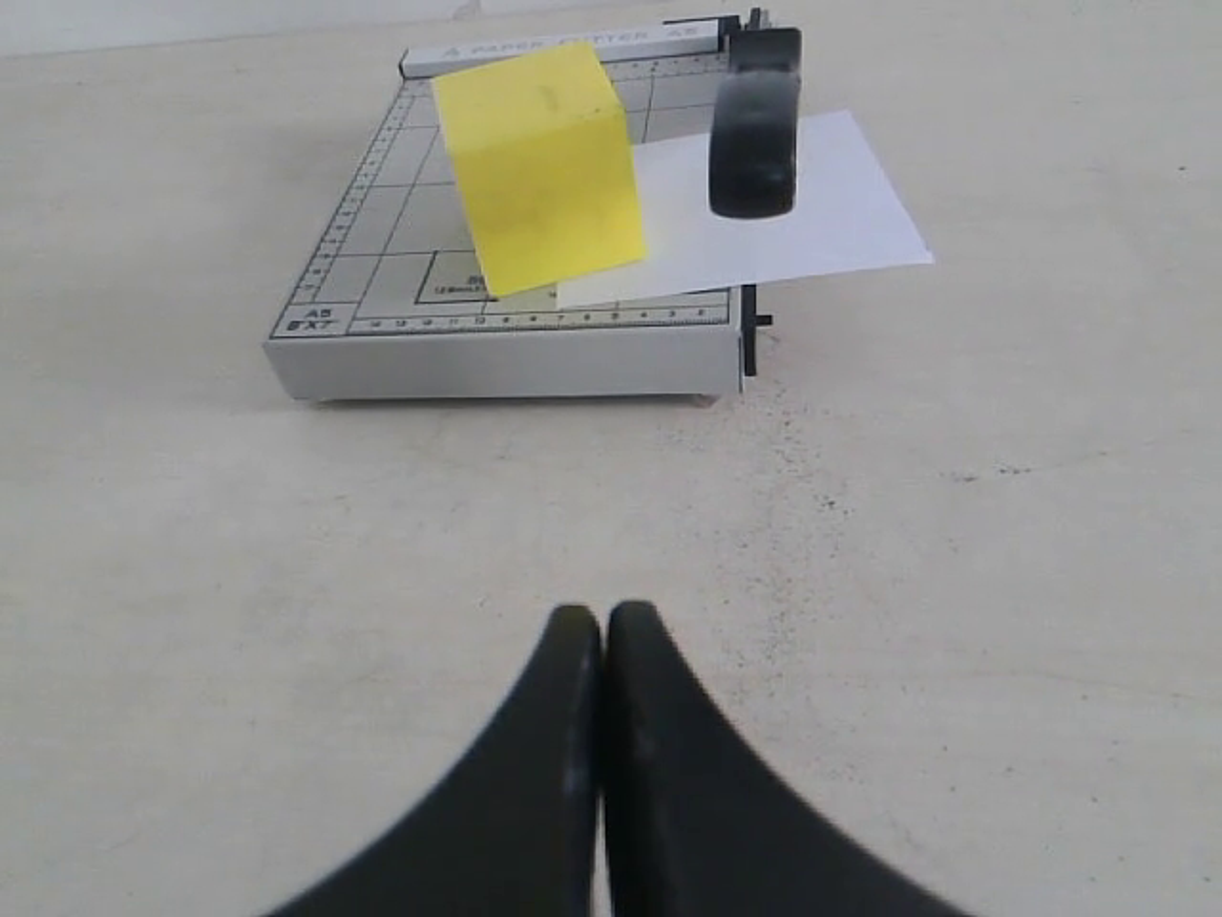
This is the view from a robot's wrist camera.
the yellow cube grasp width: 5.9 cm
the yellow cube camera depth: 31.2 cm
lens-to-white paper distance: 34.5 cm
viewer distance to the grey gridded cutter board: 35.0 cm
